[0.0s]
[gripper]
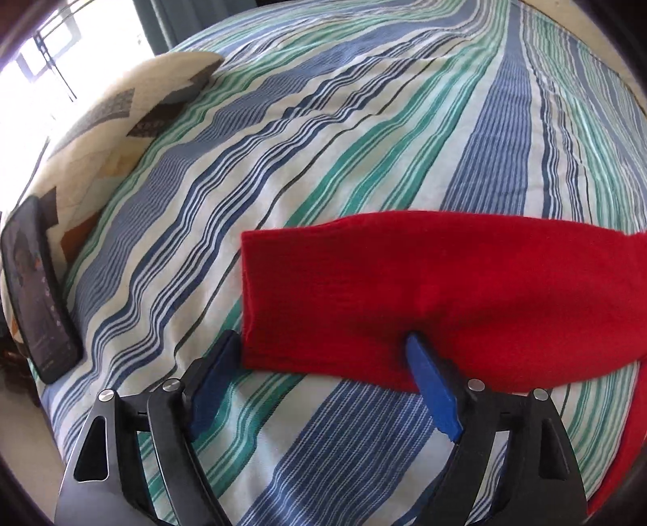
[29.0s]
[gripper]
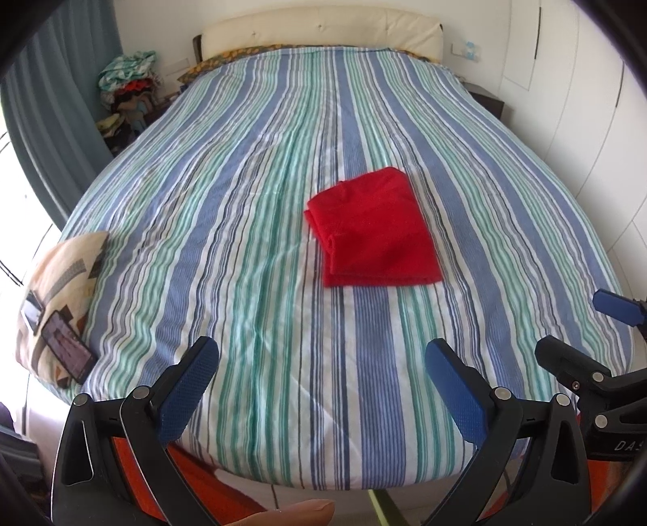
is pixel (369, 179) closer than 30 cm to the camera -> no
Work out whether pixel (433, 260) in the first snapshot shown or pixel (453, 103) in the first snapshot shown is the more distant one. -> pixel (453, 103) in the first snapshot shown
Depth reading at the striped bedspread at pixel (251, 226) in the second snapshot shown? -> 43.9 cm
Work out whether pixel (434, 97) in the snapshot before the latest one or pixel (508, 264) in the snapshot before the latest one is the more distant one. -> pixel (434, 97) in the snapshot before the latest one
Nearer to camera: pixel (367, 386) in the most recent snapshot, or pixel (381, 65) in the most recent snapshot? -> pixel (367, 386) in the most recent snapshot
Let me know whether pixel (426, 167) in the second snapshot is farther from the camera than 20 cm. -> yes
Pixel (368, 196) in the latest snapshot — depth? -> 46.5 cm
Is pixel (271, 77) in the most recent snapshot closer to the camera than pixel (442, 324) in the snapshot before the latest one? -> no
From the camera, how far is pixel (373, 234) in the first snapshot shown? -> 10.2 cm
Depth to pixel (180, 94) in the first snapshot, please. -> 16.8 cm
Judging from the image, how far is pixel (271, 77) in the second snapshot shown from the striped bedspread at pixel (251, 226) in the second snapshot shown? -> 111.1 cm
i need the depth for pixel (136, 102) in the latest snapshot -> 118.4 cm
